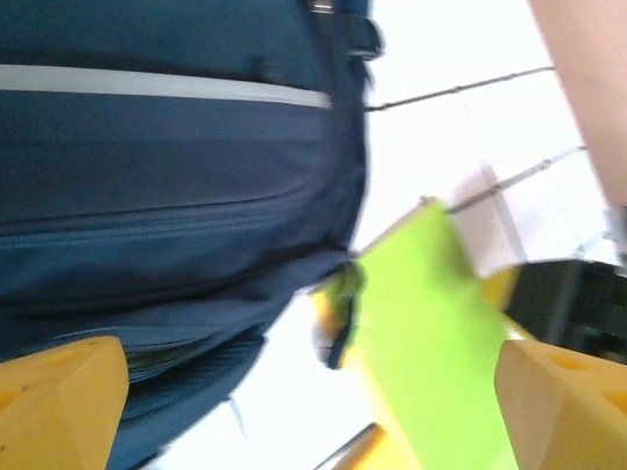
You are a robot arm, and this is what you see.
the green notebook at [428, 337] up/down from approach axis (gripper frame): 17.3 centimeters down
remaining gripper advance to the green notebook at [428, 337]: 18.8 centimeters
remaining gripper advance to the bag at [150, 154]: 11.3 centimeters
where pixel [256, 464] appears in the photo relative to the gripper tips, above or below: below
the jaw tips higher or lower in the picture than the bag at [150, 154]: lower
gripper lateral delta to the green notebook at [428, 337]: 9.0 centimeters to the right
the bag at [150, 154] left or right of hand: left
